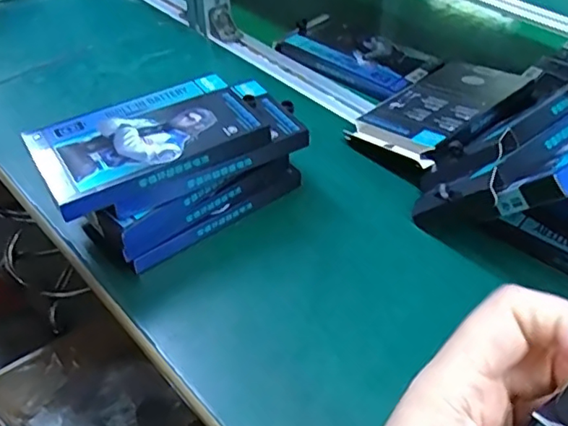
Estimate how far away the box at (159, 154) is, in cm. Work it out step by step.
Opposite edges: (45, 183), (257, 118)
Real span ~ 17.1 cm
Span in pixels = sqrt((257 - 45)**2 + (183 - 118)**2) = 222 px
Focal length ~ 570 px
Depth = focal length * real span / span in pixels = 570 * 17.1 / 222 = 43.9 cm
